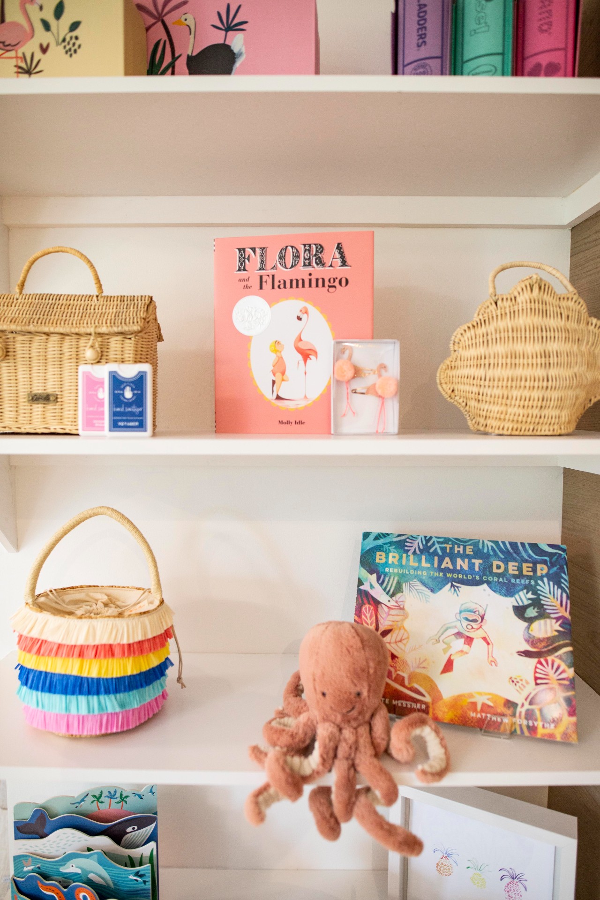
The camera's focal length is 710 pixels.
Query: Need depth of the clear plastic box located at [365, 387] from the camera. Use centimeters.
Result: 99.6 cm
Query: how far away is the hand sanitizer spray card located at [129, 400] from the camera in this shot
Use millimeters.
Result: 925 mm
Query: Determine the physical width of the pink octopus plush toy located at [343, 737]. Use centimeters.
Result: 23.5 cm
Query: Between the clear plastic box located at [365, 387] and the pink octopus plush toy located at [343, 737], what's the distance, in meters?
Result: 0.462 m
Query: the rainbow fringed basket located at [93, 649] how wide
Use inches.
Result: 8.8 in
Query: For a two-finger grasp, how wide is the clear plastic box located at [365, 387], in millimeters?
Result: 94 mm
